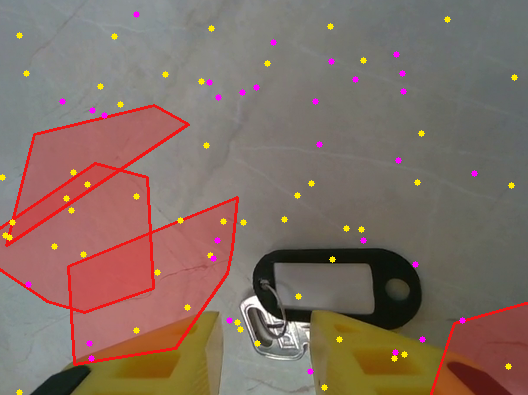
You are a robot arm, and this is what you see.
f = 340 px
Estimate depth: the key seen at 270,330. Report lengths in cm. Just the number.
11.5
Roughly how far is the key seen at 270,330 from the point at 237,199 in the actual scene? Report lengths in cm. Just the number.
4.6
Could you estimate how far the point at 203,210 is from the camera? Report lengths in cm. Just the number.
12.0
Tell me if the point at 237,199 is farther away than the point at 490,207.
Yes.
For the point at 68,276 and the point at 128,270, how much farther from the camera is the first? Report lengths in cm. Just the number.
2.7
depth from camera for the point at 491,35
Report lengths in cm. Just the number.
7.2
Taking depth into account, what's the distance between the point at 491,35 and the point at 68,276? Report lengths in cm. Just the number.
19.7
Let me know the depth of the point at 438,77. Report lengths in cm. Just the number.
7.8
